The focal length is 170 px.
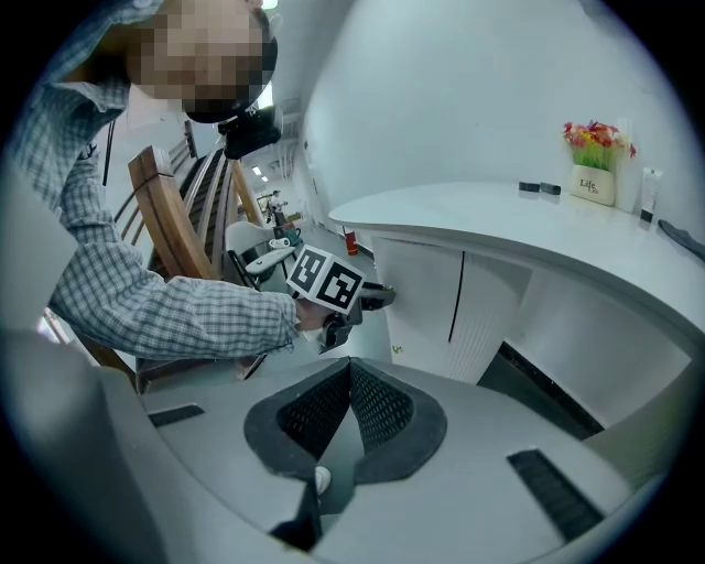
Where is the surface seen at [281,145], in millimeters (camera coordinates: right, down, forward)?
(-1805, -3292, 3311)

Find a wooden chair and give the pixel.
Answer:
[177, 219]

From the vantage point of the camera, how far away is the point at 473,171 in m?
0.50

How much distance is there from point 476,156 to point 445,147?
6.31 inches

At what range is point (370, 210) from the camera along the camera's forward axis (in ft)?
0.89

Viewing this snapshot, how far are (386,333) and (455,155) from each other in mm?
987

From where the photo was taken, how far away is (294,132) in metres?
2.91

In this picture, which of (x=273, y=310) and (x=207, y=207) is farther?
(x=207, y=207)

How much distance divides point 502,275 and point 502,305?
0.255ft

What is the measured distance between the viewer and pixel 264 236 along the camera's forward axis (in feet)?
4.75

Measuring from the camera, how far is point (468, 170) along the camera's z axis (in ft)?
1.68

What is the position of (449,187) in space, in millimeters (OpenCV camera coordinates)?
(274, -254, 398)

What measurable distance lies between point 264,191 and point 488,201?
5363 millimetres

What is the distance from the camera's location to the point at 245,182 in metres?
2.11

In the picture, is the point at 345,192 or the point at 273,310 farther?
the point at 345,192

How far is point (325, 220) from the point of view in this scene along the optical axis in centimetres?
356.2

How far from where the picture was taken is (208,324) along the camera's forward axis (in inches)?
6.63

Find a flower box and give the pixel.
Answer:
[595,165]

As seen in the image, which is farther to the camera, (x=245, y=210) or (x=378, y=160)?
(x=245, y=210)
